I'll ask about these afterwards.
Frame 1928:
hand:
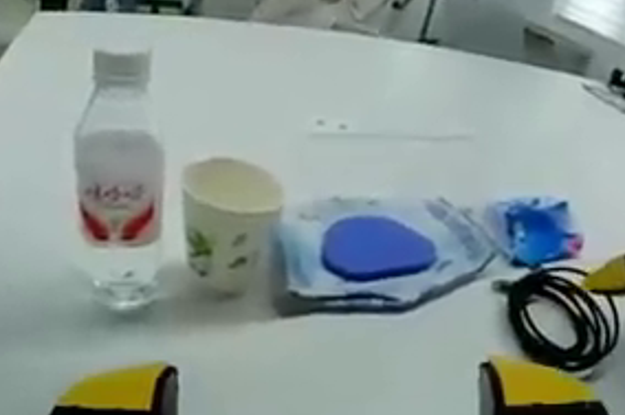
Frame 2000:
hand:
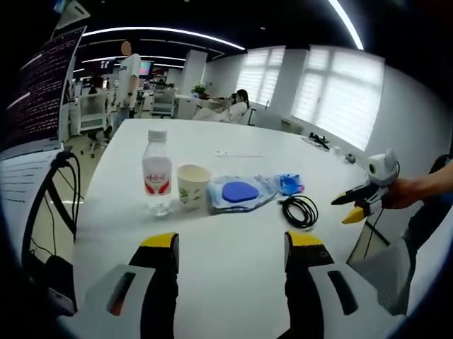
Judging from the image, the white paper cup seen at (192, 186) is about 0.097 m long.
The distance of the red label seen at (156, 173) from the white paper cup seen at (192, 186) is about 0.081 m.
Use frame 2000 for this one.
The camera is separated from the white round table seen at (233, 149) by 0.711 m.
